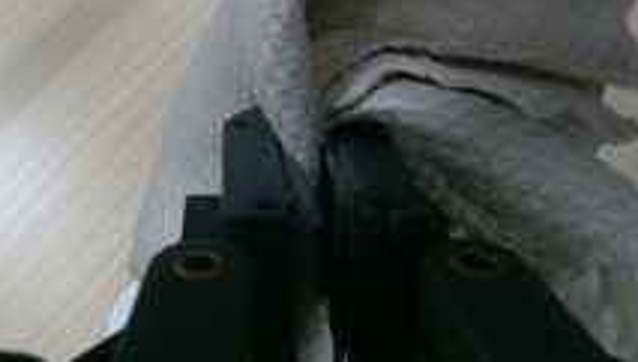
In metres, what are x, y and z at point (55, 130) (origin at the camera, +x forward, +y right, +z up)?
(0.266, -0.112, 0.021)

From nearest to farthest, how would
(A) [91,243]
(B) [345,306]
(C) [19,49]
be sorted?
(B) [345,306], (A) [91,243], (C) [19,49]

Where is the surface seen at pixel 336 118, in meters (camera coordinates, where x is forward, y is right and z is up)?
(0.094, 0.002, 0.009)

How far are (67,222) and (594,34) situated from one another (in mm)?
194

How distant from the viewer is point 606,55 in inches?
3.79

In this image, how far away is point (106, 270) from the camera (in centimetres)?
21.6

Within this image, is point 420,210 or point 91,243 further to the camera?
point 91,243

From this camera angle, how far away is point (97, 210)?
0.762 feet

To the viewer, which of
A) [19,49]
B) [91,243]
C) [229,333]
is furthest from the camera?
[19,49]

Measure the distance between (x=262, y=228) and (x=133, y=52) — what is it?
230 mm

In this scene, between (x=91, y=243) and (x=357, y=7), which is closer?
(x=357, y=7)

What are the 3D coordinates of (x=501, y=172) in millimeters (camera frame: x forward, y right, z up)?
(93, 25, 1)

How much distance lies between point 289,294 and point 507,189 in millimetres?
35

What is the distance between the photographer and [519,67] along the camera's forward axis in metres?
0.098

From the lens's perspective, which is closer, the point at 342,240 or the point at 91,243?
the point at 342,240

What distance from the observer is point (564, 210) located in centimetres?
9.2

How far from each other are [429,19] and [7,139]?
0.235 m

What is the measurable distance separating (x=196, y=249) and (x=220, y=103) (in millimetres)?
42

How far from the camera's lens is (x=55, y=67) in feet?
0.957

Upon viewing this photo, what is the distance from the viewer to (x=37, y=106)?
27.8 cm

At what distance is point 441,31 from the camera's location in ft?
0.304

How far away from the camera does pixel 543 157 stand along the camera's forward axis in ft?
0.303
